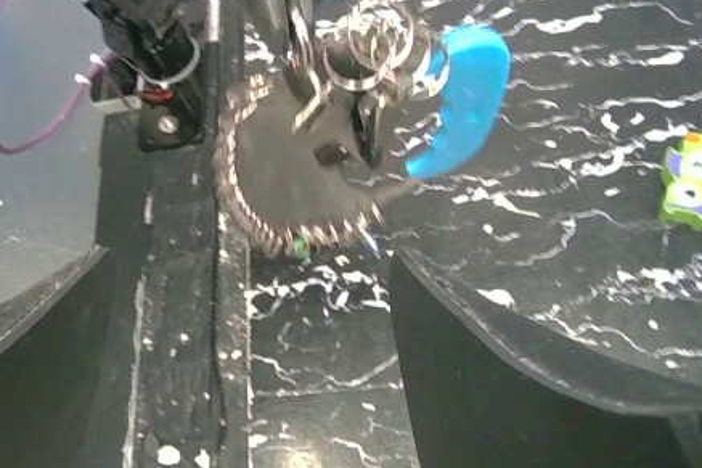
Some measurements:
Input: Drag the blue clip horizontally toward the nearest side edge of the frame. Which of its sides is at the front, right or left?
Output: right
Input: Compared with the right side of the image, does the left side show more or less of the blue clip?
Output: less
